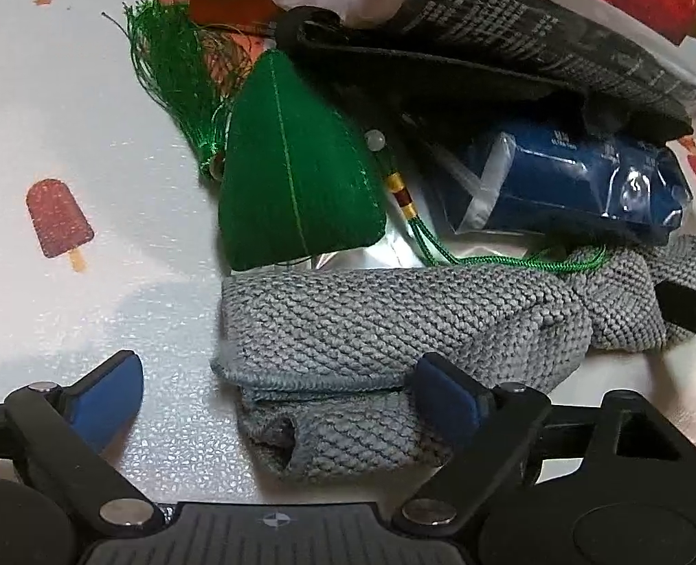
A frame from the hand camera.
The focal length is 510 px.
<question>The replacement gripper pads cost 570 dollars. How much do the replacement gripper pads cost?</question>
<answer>570 dollars</answer>
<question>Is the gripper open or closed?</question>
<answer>The gripper is open.</answer>
<question>What is the depth value of the green plush pouch @ (301,175) in cm? Format: JSON</question>
<answer>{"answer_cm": 15.2}</answer>
<question>From the camera, how far is the surface at (120,159) in cm? Format: JSON</question>
<answer>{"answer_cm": 18.4}</answer>
<question>Is the spot @ (527,30) less than 30cm out from the lens? Format: JSON</question>
<answer>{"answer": true}</answer>
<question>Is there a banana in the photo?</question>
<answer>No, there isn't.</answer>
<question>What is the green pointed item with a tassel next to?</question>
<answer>It is next to the grey cloth.</answer>
